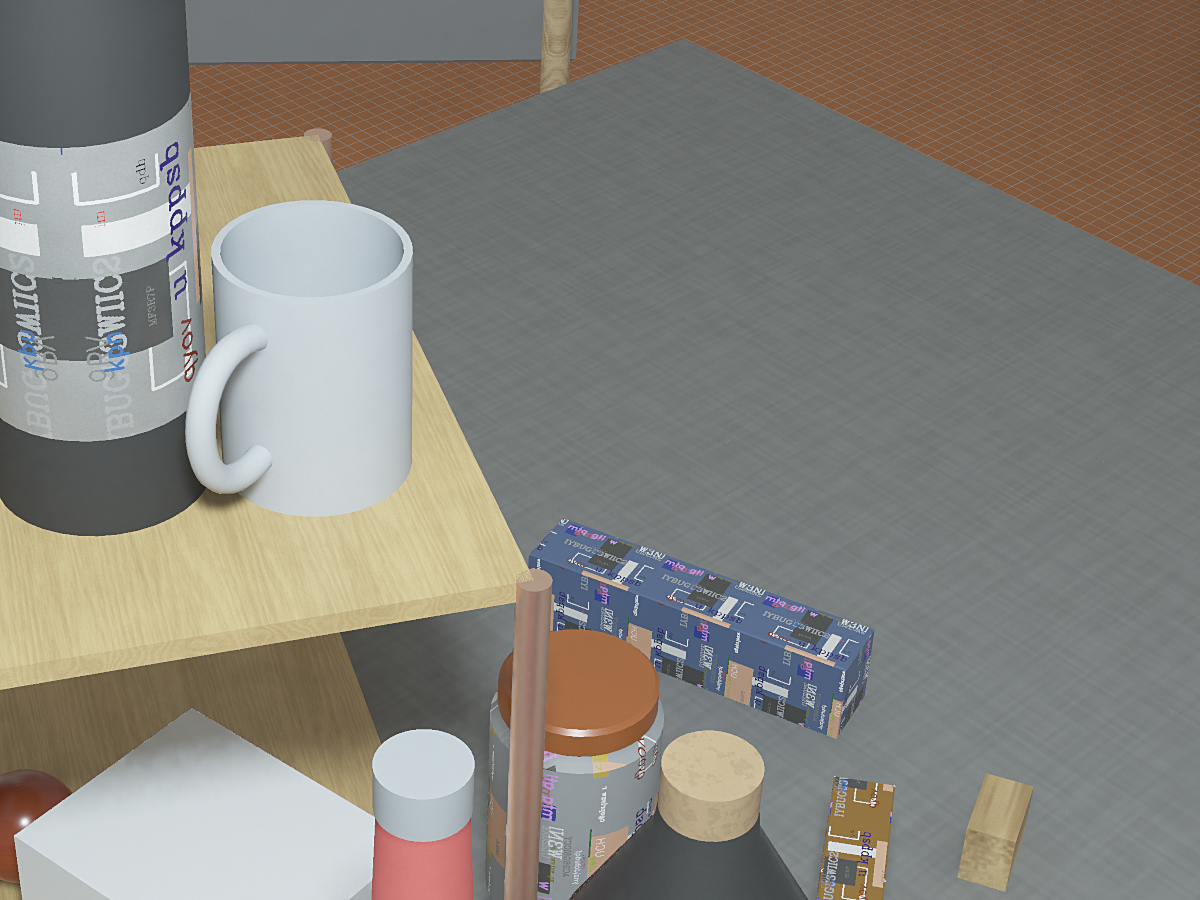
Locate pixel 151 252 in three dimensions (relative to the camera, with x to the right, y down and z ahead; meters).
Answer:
(-0.144, -0.064, 0.747)

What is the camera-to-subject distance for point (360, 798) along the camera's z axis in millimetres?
1084

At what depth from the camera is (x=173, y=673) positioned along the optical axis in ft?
3.770

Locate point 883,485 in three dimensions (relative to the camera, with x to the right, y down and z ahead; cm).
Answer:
(16.2, 2.0, 132.4)

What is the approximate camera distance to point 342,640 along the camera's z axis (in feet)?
3.858

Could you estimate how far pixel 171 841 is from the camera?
3.195 ft

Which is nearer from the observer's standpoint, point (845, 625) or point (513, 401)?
point (845, 625)

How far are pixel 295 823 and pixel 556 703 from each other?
0.407 feet

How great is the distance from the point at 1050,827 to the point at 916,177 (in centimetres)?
64.2

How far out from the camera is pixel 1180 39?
393.1 cm

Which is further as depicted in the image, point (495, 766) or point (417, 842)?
point (495, 766)

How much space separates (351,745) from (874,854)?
27.0 centimetres

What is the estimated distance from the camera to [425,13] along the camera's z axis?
7.274ft

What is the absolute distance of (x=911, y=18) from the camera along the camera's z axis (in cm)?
394.6

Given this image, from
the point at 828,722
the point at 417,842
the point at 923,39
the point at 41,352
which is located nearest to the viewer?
the point at 417,842

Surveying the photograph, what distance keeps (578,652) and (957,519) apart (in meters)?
0.371

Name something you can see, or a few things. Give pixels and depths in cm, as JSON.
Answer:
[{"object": "jar", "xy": [581, 759], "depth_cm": 96.7}, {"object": "block", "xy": [995, 832], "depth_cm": 105.3}]

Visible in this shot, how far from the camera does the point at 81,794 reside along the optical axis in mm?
994
